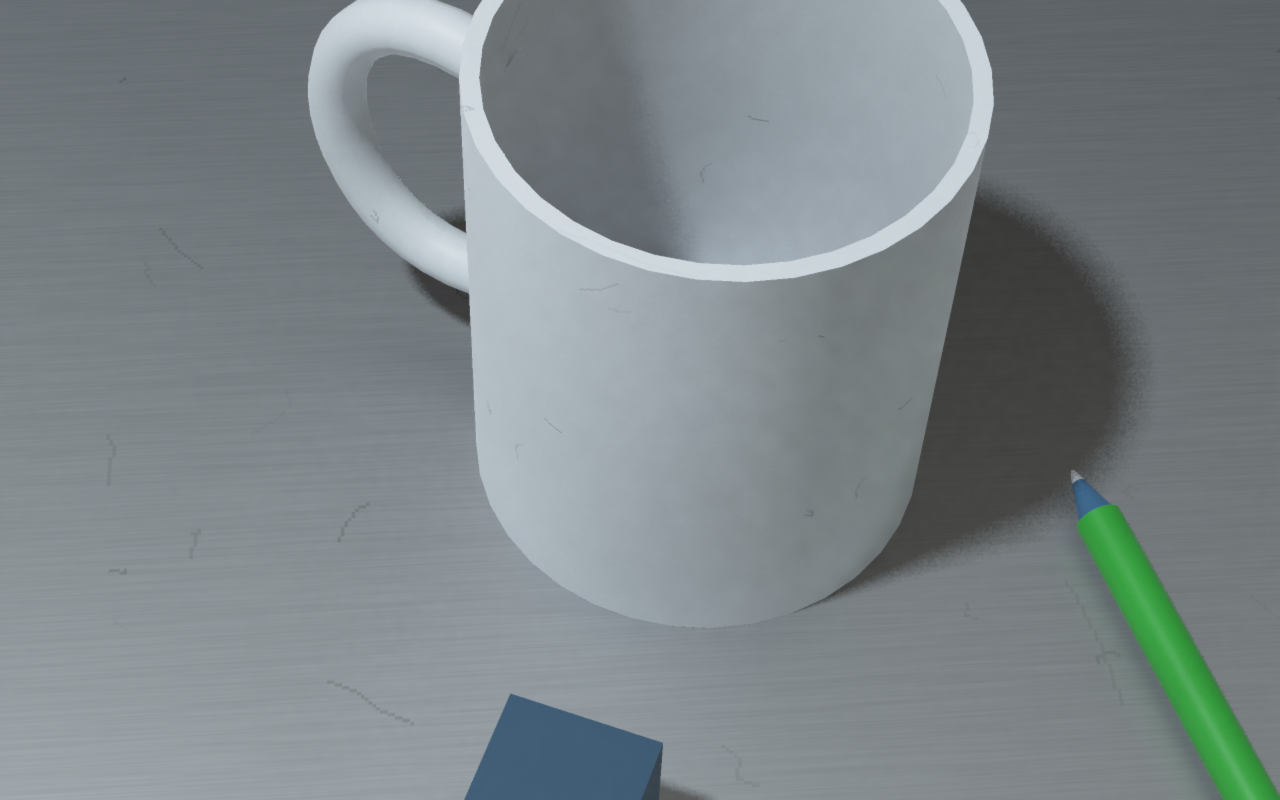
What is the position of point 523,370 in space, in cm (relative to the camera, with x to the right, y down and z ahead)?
(-1.8, -0.5, 37.8)

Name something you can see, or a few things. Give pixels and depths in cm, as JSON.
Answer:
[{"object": "mug", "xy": [672, 369], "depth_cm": 35.6}]

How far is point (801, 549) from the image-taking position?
1.315 feet

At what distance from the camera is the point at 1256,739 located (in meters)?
0.405

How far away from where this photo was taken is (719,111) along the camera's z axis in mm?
423

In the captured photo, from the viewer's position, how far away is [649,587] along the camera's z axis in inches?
16.00

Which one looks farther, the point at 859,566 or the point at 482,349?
the point at 859,566

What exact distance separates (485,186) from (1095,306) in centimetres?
15.2

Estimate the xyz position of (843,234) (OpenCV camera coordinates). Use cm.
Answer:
(3.7, -3.0, 43.4)

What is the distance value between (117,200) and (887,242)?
0.609 ft

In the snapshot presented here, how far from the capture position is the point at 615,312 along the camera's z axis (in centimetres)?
35.0

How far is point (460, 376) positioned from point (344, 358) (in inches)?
0.86

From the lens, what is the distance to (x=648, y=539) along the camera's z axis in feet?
1.295

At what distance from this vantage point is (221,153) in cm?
47.6

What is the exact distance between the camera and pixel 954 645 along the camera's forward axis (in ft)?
1.359

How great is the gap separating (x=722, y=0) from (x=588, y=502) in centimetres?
8.6

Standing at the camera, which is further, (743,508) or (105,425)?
(105,425)

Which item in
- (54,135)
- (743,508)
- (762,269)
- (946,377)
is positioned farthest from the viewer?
(54,135)
